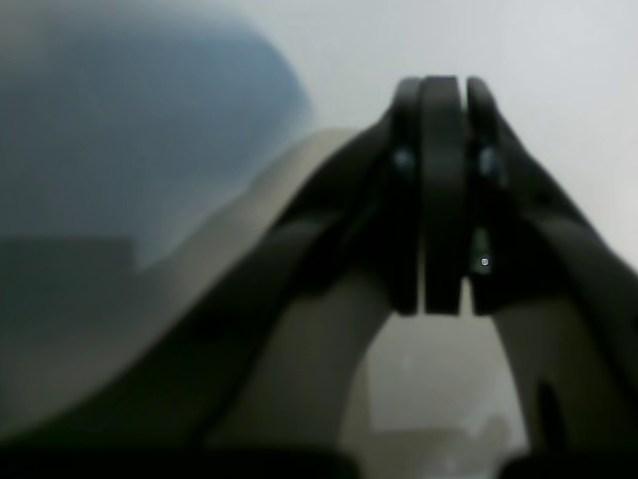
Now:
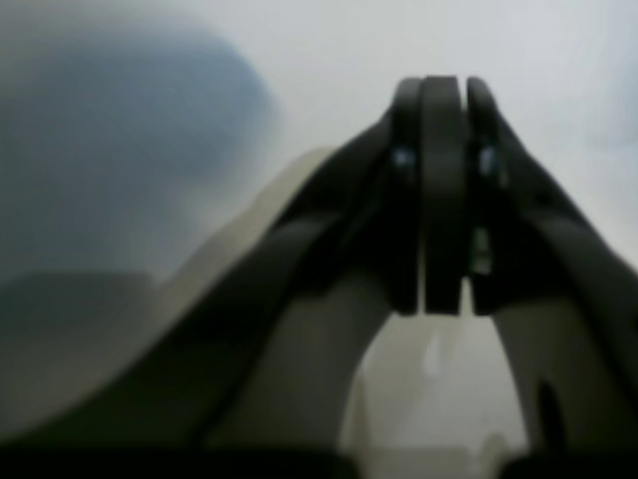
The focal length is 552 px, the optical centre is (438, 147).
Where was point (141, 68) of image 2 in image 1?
[153, 36]
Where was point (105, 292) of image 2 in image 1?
[110, 264]
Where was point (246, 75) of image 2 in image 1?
[262, 48]
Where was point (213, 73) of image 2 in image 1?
[227, 45]
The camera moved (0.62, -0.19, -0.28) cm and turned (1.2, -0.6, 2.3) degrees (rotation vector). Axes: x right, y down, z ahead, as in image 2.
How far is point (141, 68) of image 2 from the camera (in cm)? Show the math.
In image 1: (153, 36)
Lens distortion: small
Corrected for the turn = (153, 36) rotated by (-1.2, 0.6, -2.3) degrees = (157, 60)
Parallax in x = 157 − 141 = 16 px
Pixels from centre = 157 − 438 = -281 px
Depth = (focal length × move right − pixels from centre × move ahead) / parallax = (552 × 0.62 − (-281) × (-0.28)) / 16 = (342.24 − 78.68) / 16 = 263.56 / 16 = 16.5 cm
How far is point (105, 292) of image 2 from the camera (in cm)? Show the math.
In image 1: (110, 264)
Lens distortion: small
Corrected for the turn = (110, 264) rotated by (-1.2, 0.6, -2.3) degrees = (121, 288)
Parallax in x = 121 − 105 = 16 px
Pixels from centre = 121 − 438 = -317 px
Depth = (focal length × move right − pixels from centre × move ahead) / parallax = (552 × 0.62 − (-317) × (-0.28)) / 16 = (342.24 − 88.76) / 16 = 253.48 / 16 = 15.8 cm
